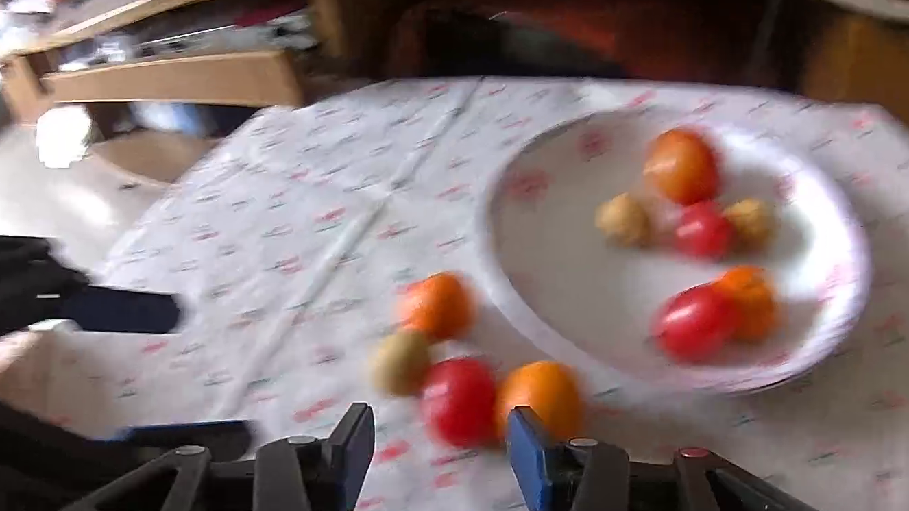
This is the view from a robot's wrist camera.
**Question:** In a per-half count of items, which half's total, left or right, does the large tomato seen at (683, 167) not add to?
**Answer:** left

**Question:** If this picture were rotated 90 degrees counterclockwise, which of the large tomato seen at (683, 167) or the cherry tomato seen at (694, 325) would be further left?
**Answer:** the large tomato

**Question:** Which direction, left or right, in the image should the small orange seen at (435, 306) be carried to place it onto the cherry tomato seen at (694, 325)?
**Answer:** right

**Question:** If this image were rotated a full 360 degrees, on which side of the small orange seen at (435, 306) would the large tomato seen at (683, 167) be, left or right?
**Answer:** right

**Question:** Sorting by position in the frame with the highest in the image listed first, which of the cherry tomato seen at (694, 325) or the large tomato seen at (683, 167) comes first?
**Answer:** the large tomato

